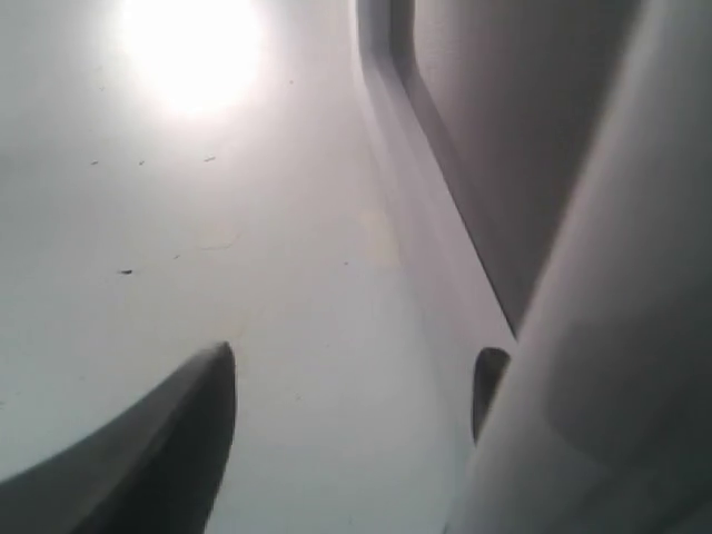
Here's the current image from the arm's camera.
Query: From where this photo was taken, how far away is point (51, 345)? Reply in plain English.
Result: About 281 mm from the camera.
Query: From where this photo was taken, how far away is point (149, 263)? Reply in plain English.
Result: About 315 mm from the camera.
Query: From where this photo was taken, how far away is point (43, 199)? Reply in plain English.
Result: About 360 mm from the camera.
